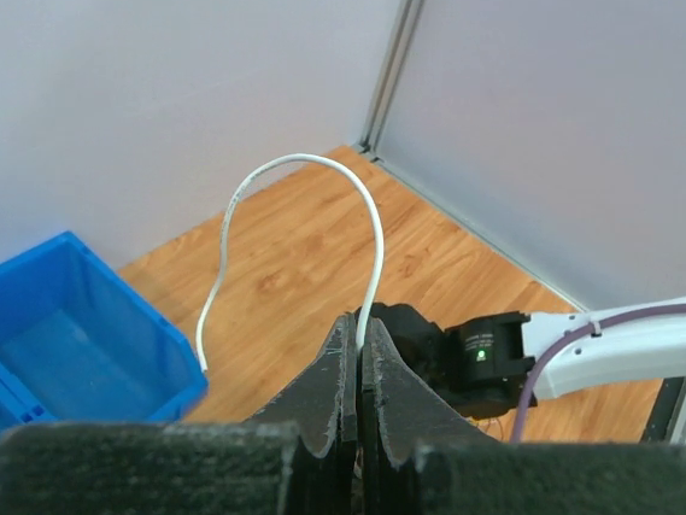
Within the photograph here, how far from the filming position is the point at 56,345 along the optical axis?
0.640m

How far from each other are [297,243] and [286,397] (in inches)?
29.72

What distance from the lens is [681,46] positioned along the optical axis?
67.8 cm

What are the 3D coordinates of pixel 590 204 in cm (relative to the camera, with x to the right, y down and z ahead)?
(41.9, -9.0, 86.5)

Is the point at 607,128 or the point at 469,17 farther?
the point at 469,17

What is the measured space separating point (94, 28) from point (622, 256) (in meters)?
0.832

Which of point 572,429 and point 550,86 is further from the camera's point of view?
point 550,86

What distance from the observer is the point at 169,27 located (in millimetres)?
559

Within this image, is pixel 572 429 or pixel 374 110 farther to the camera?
pixel 374 110

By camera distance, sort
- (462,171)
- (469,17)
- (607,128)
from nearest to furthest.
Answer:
(607,128) → (469,17) → (462,171)

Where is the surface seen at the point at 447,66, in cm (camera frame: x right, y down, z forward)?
(18.4, -33.3, 90.9)

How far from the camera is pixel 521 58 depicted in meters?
0.820

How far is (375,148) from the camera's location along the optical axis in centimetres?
109.5

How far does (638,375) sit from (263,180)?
0.656 meters

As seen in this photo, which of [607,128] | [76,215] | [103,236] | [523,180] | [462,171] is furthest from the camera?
[462,171]

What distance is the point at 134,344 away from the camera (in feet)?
2.062

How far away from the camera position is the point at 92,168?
0.593 m

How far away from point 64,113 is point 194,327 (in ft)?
0.994

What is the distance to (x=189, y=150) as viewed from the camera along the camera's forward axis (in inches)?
27.59

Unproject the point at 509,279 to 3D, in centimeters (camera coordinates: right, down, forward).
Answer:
(28.9, 3.8, 89.4)

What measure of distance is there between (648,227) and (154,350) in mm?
759

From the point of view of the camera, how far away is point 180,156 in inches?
27.27

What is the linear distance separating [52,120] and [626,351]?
56.0 centimetres
